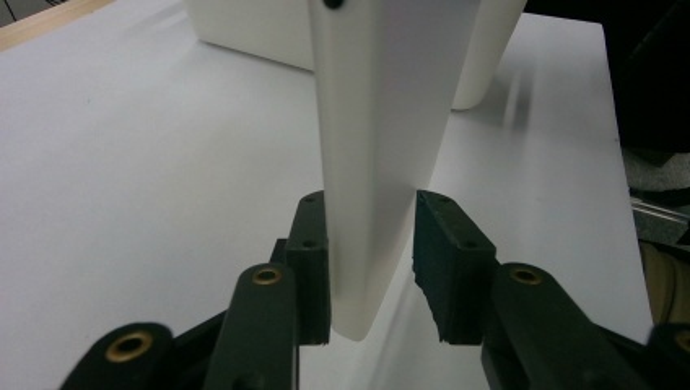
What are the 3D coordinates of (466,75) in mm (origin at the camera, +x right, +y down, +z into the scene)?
(84, -83, 244)

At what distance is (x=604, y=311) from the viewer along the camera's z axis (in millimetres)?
173

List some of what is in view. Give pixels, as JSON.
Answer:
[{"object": "thin white plate", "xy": [383, 145]}]

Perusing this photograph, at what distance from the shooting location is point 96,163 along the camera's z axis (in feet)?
0.743

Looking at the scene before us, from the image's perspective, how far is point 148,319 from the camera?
0.162m

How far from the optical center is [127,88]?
28.2cm

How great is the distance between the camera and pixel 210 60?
1.032ft

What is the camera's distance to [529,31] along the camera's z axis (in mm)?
382

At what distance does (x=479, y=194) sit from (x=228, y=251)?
153 mm

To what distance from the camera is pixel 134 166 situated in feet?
0.741

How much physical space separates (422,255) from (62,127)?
276mm

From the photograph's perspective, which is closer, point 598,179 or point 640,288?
point 640,288

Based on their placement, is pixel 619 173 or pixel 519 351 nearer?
pixel 519 351

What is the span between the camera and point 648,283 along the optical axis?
0.257m

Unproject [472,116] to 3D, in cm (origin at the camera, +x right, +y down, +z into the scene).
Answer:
(10.0, -6.2, 27.6)

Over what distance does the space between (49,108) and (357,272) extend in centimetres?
30.0

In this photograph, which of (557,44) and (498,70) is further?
(557,44)
